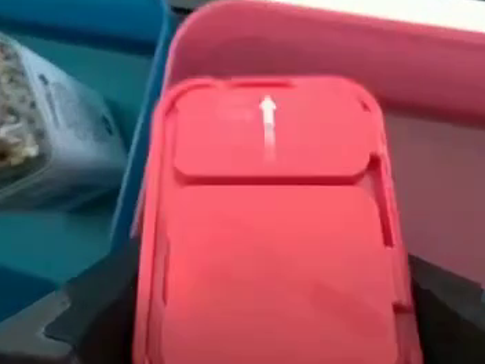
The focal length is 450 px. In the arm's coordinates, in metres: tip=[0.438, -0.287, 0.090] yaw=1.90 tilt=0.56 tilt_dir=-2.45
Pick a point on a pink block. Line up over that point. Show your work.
Pink block: at (272, 255)
Spot straight below the gripper: (259, 253)
Error right in the picture ≈ 0.006 m
Error up in the picture ≈ 0.000 m
Picture right, in the arm's axes = (cos(yaw), sin(yaw)) = (cos(1.90), sin(1.90)) = (-0.323, 0.946)
Picture up, in the arm's axes = (-sin(yaw), cos(yaw)) = (-0.946, -0.323)
Move = error right × picture right + error up × picture up = 0.006 × (-0.323, 0.946) + 0.000 × (-0.946, -0.323) = (-0.002, 0.006) m
New position = tip + move = (0.438, -0.287) + (-0.002, 0.006) = (0.436, -0.281) m
Length of the move = √((-0.002)² + 0.006²) = 0.006 m
Already lined up (within 0.02 m)? 0.006 < 0.02, so yes
